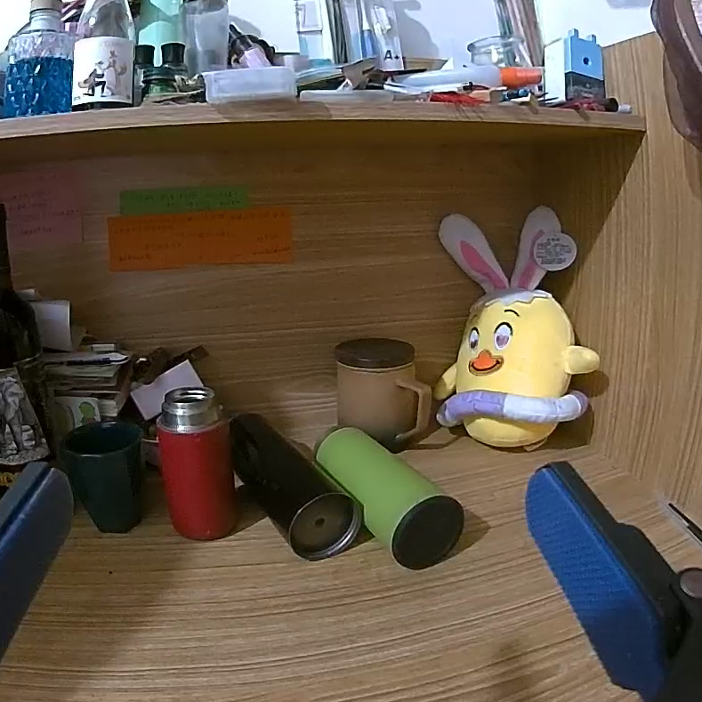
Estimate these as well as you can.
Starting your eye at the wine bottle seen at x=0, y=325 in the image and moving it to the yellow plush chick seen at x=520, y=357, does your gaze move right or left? right
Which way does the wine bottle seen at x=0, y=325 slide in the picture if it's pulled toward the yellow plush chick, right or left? right
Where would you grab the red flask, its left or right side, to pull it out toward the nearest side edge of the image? left
